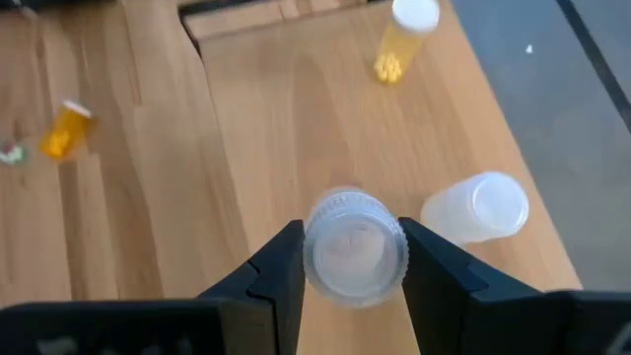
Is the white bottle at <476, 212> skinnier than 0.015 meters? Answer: No.
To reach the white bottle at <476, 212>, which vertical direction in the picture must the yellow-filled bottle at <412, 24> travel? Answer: down
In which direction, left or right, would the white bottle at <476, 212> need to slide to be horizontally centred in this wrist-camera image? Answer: left
